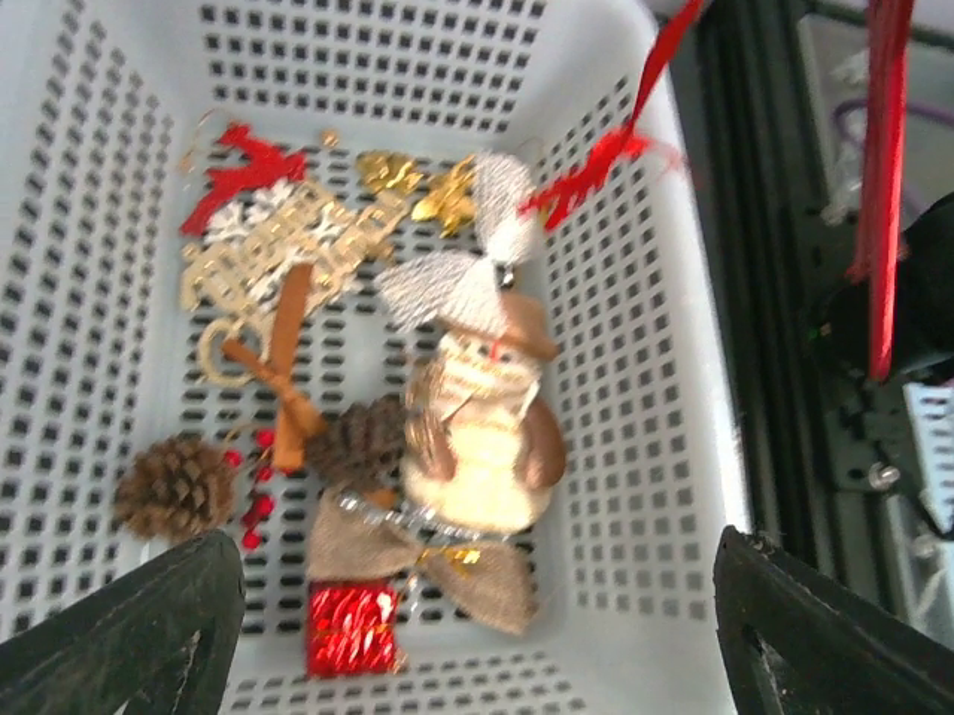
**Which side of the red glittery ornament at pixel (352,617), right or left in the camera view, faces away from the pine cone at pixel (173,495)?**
right

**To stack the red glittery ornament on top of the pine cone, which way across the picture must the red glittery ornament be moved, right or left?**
left

